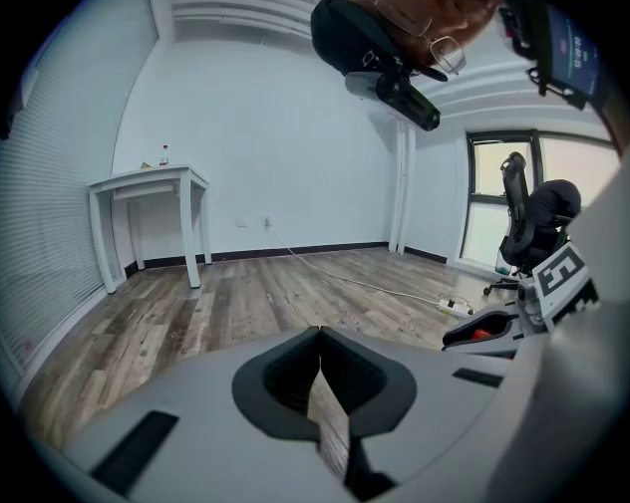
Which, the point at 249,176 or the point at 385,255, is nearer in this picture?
the point at 249,176

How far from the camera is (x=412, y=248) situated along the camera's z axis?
2004mm

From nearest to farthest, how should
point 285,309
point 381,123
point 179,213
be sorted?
1. point 285,309
2. point 179,213
3. point 381,123

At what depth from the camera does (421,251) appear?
1.871m

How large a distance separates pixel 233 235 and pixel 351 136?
1.893m

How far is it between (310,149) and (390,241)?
1725 mm

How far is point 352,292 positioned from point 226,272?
0.976 metres

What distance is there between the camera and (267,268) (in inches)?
49.68

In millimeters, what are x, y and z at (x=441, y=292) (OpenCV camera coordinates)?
(937, 306, 903)

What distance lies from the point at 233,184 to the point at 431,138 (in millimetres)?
2533

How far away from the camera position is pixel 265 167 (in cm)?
136.1

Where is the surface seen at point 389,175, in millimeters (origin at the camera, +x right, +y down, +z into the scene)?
(1198, -1231, 2135)

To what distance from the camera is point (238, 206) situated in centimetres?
134.8

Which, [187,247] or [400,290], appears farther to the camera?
[400,290]

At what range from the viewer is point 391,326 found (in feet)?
2.004

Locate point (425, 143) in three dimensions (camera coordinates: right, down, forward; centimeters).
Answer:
(153.7, -151.7, 155.0)

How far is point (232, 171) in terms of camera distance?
1231mm

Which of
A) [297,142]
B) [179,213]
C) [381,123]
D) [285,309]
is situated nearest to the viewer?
[285,309]

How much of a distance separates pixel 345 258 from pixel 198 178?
60.89 inches

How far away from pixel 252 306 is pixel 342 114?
232.2 centimetres

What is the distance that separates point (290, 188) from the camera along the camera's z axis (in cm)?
153.4

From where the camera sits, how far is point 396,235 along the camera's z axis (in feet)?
7.003

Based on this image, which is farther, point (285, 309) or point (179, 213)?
point (179, 213)
